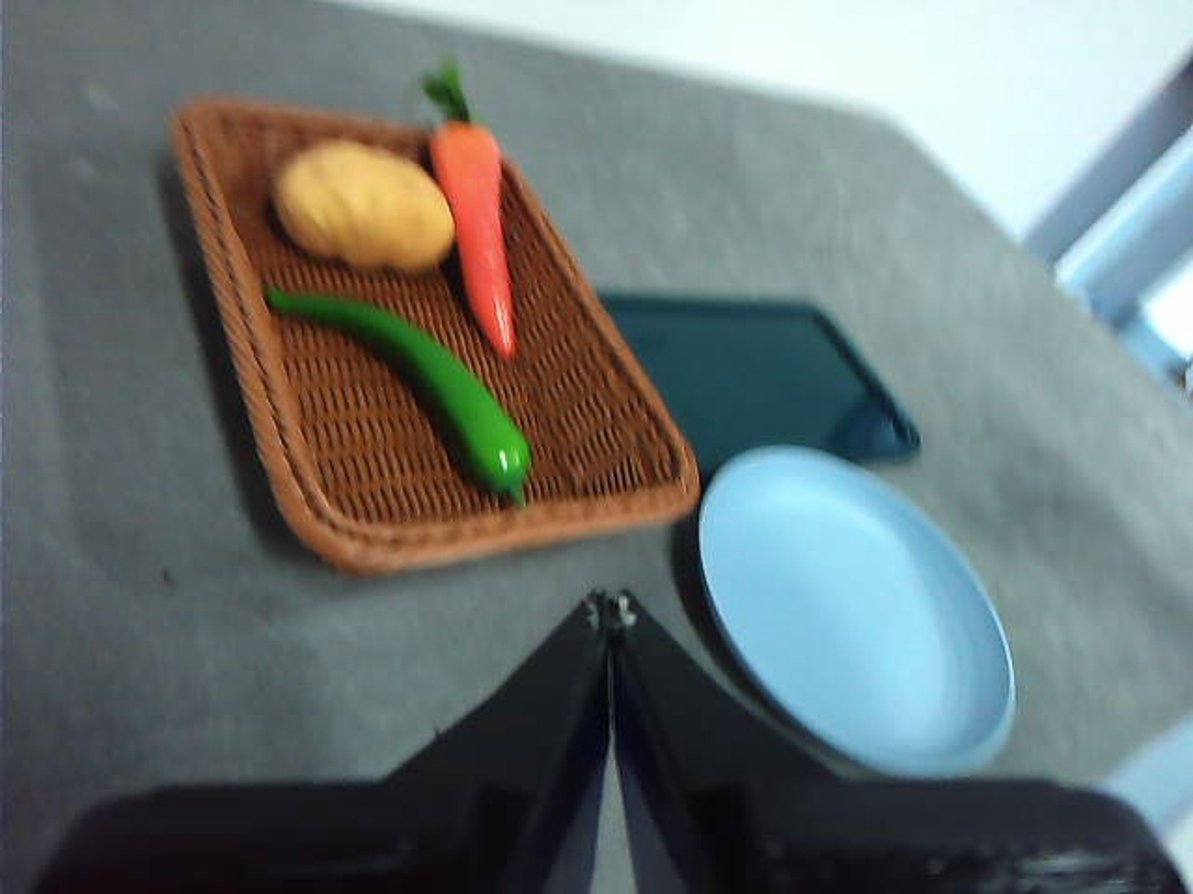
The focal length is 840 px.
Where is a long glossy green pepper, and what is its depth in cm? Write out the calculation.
Position in the image: (453, 392)
Edge pixels: (322, 295), (529, 475)
Apparent size = √((529 - 322)² + (475 - 295)²) = 274 px
Actual size ≈ 14.0 cm
Depth = focal length · actual size / apparent size = 840 · 14.0 / 274 = 42.9 cm
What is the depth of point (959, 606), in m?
0.508
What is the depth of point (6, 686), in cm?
28.3
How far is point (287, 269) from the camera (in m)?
0.449
